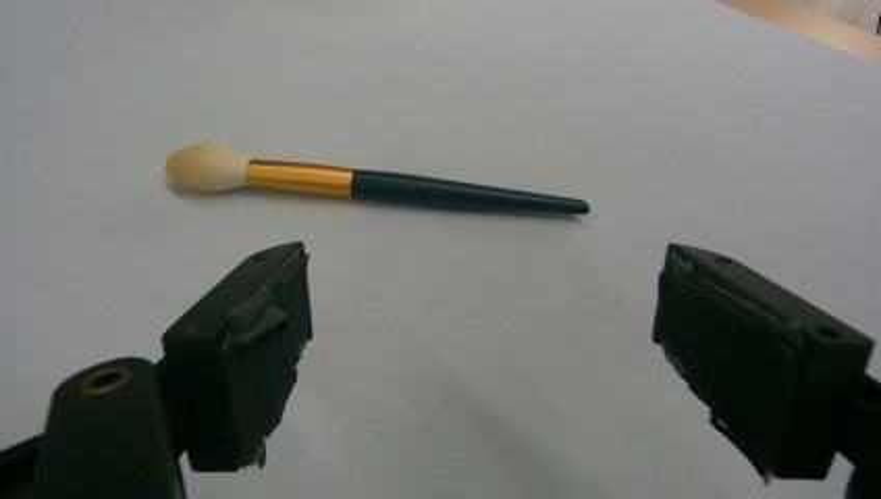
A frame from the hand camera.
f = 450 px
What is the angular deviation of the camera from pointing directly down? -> approx. 35°
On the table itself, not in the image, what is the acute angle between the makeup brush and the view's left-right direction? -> approx. 1°
